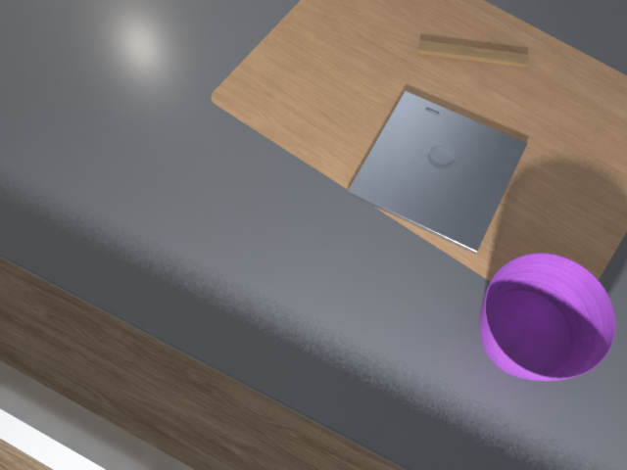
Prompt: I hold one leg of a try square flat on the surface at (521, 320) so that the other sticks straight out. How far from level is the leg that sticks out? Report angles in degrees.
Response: approx. 90°

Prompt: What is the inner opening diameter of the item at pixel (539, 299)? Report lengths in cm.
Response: approx. 13.9 centimeters

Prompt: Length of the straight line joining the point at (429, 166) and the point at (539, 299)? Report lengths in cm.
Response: approx. 22.4 centimeters

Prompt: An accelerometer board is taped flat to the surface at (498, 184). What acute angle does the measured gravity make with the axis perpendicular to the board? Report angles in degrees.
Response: approx. 0°

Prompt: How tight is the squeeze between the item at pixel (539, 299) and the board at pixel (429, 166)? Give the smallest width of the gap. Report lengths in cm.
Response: approx. 5.9 centimeters

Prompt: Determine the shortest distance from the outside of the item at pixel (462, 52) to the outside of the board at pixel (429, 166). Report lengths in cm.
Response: approx. 7.7 centimeters

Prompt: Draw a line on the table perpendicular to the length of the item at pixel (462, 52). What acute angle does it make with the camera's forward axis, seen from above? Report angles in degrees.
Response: approx. 9°

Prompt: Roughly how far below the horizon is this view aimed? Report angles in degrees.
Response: approx. 67°

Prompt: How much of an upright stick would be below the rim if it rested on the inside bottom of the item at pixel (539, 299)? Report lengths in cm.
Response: approx. 8.8 centimeters

